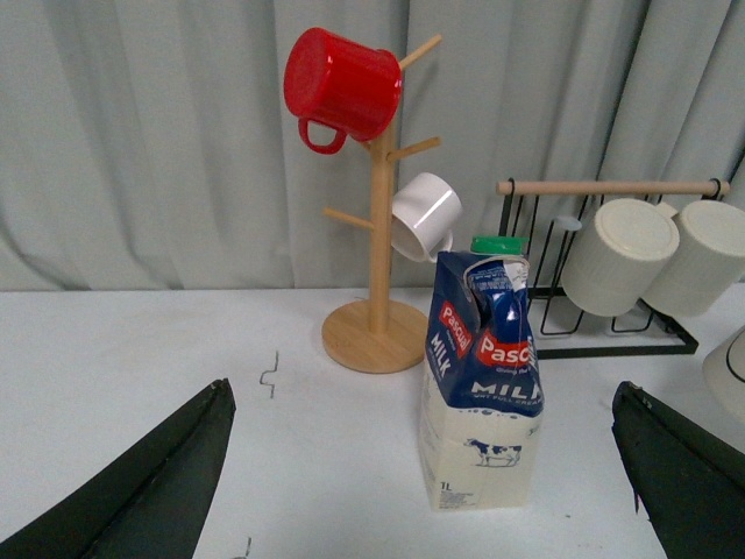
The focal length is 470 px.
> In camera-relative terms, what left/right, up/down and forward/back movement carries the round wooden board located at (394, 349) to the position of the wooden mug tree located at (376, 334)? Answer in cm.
1.8 centimeters to the left / 1.4 centimeters up / 2.1 centimeters forward
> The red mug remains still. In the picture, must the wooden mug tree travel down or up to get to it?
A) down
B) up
B) up
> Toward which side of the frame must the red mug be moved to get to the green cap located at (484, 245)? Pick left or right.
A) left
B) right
B) right
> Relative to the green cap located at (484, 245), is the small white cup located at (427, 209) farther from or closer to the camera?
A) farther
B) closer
A) farther
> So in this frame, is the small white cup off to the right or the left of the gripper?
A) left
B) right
B) right
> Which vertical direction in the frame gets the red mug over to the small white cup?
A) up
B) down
B) down
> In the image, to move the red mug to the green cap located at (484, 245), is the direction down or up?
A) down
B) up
A) down
